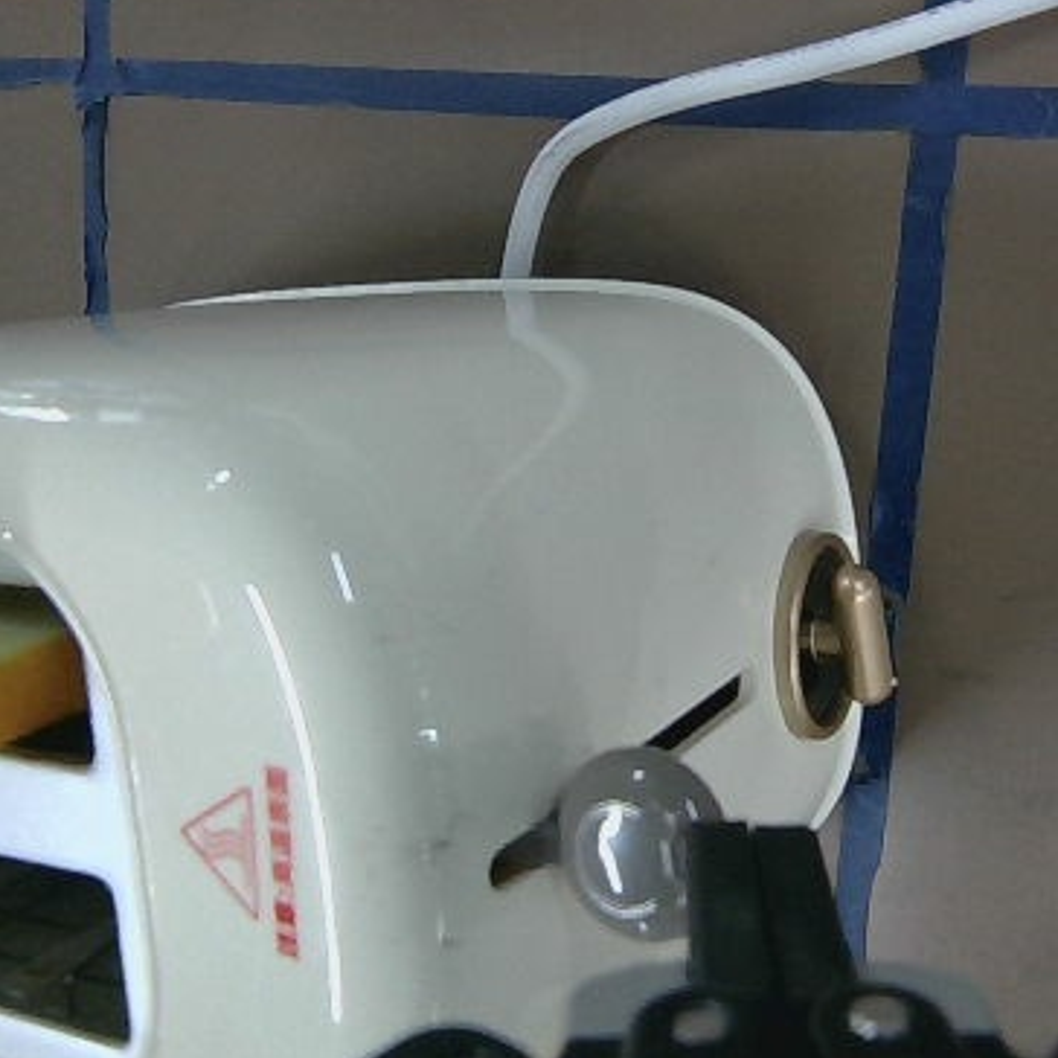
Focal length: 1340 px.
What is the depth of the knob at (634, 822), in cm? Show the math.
Physical size: about 2.2 cm
Edge pixels: (607, 921), (654, 750)
Apparent size = sqrt((654 - 607)^2 + (921 - 750)^2) = 177 px
Distance from the camera = focal length * physical size / apparent size = 1340 * 2.2 / 177 = 16.7 cm
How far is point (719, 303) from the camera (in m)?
0.284
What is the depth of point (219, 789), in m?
0.166
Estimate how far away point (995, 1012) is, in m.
0.292
